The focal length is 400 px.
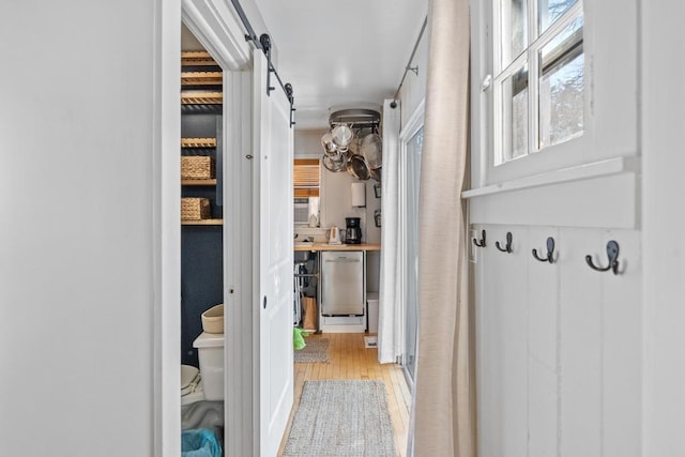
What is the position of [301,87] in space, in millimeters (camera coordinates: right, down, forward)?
(-379, -1298, 3697)

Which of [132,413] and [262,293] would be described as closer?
[132,413]

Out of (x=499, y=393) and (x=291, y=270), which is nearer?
(x=499, y=393)

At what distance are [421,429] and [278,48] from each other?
254 cm

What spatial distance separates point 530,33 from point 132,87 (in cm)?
100

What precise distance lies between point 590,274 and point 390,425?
7.11 feet

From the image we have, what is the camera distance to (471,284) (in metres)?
1.45

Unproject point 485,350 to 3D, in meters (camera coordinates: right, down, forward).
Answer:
(0.47, 0.40, 1.31)

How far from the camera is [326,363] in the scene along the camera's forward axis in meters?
3.72

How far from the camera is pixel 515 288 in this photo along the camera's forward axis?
109 centimetres

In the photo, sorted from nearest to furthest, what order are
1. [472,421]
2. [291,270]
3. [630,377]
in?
[630,377], [472,421], [291,270]

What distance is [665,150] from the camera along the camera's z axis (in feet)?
1.84

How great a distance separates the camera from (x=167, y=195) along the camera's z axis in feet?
3.13

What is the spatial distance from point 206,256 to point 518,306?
206cm

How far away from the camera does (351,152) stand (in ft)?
15.8

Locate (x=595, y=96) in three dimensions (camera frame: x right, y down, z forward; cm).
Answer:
(46, -24, 73)

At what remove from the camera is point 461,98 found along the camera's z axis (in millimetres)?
1407

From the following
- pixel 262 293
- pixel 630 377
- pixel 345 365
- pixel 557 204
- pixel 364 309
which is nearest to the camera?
pixel 630 377

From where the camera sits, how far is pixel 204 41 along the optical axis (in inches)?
61.7

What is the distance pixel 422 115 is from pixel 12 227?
2.34 metres

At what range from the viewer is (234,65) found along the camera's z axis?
1.86 meters

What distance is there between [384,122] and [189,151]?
71.9 inches

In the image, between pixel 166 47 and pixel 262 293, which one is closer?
pixel 166 47
